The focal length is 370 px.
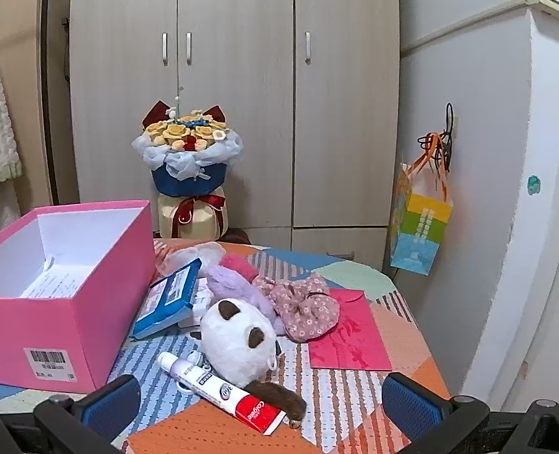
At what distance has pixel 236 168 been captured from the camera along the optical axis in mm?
1192

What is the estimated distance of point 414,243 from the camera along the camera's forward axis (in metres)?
0.87

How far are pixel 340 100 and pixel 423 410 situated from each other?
1.17 metres

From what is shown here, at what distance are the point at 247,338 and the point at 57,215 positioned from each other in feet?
1.34

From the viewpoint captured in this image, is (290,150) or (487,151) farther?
(290,150)

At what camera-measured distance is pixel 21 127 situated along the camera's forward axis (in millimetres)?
1115

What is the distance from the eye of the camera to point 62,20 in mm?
1112

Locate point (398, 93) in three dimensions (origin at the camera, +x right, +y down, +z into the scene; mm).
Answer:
(396, -460, 1175)

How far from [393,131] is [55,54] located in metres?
1.26

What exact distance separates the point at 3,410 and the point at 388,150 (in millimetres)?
1244

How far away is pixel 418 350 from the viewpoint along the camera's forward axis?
1.346ft

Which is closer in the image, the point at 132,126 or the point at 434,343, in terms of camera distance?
the point at 434,343

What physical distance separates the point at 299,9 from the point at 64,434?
48.93 inches

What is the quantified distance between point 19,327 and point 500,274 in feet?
2.56

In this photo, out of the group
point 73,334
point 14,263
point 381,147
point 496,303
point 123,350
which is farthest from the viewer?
point 381,147

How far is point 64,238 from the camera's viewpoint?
546 mm

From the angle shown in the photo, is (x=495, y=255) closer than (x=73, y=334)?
No

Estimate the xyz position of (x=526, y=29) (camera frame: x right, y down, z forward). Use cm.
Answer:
(46.0, -39.7, 52.3)

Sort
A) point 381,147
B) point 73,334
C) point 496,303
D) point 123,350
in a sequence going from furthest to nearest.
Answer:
1. point 381,147
2. point 496,303
3. point 123,350
4. point 73,334

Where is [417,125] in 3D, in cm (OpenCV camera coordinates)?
(43.5, -33.5, 111.7)

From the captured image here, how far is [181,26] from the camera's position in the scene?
1.02m

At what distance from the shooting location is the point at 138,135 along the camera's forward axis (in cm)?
111.1

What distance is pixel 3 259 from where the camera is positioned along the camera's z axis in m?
0.43
